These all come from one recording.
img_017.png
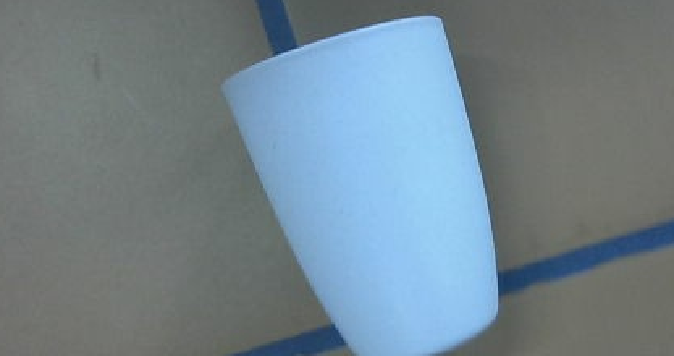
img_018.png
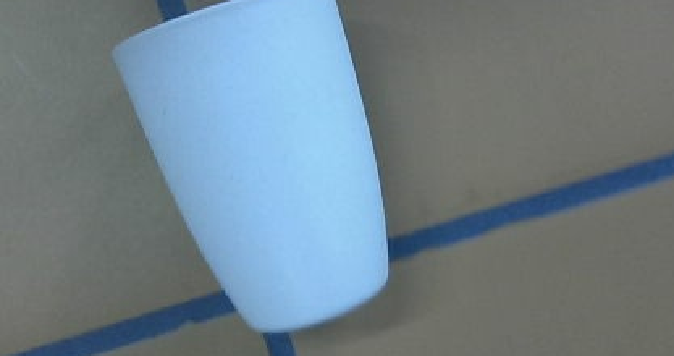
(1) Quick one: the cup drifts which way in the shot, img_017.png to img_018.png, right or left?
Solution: Left.
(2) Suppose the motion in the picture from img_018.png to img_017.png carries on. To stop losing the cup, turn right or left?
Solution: Right.
